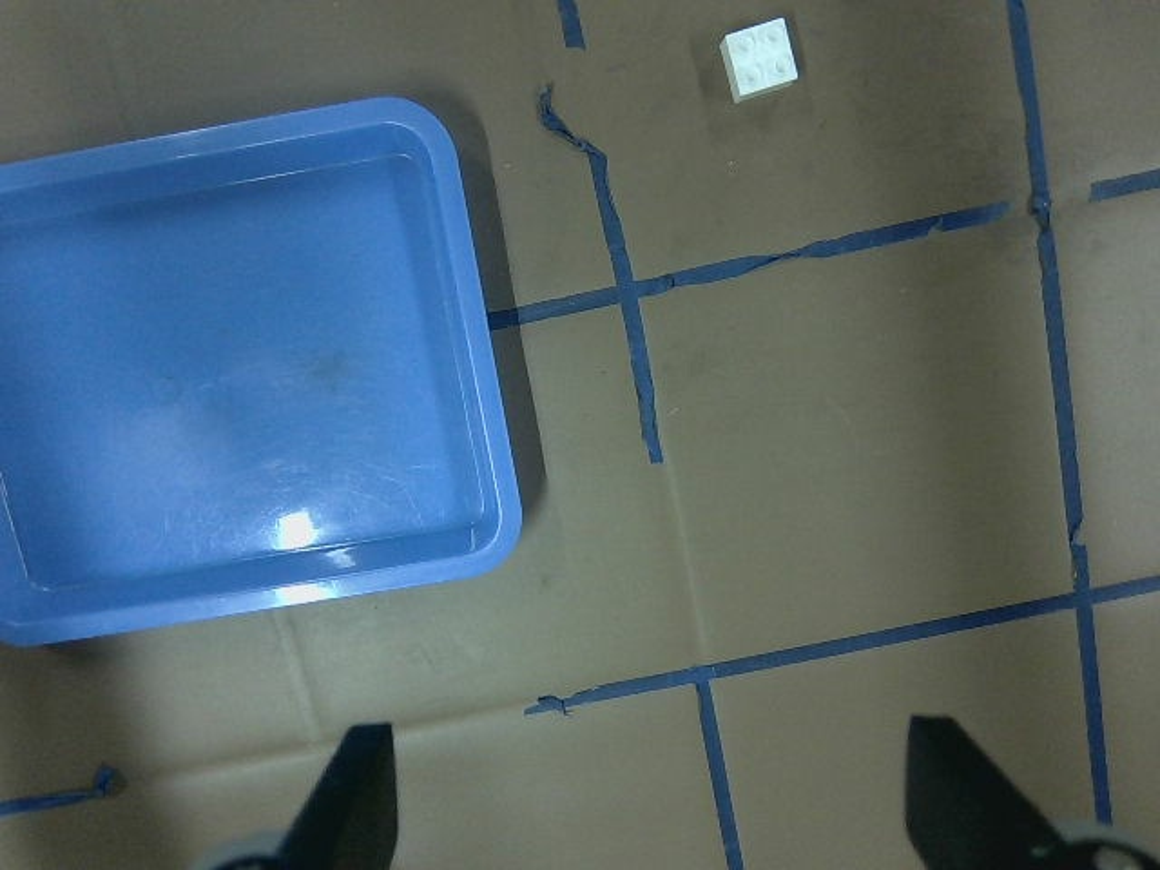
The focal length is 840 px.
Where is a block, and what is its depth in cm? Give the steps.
Location: (758, 58)
Edges: (725, 70), (792, 50)
Span in the image = sqrt((792 - 725)**2 + (70 - 50)**2) = 70 px
Real span ~ 3.6 cm
Depth = focal length * real span / span in the image = 840 * 3.6 / 70 = 43.2 cm
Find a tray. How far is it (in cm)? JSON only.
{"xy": [234, 363], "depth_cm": 49.0}
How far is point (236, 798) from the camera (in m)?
0.54
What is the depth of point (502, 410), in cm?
46.3
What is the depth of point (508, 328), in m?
0.49
